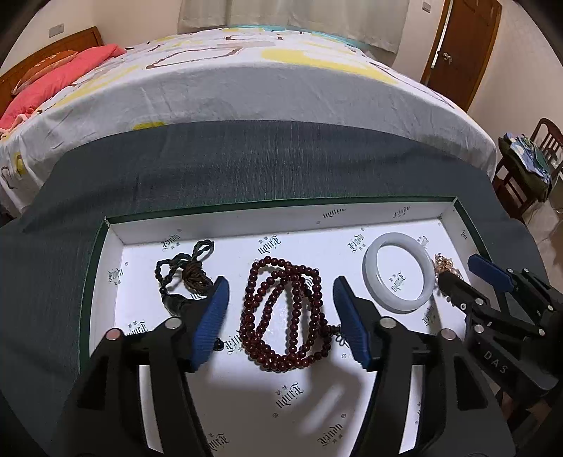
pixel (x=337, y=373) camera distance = 11.1 cm.
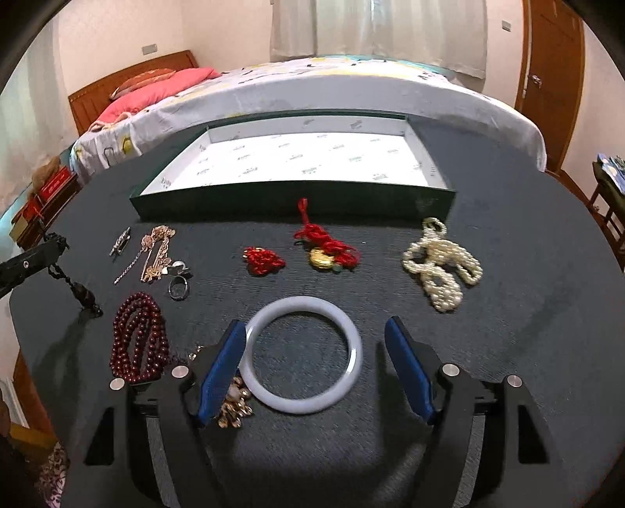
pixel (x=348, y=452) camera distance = 9.0 cm.
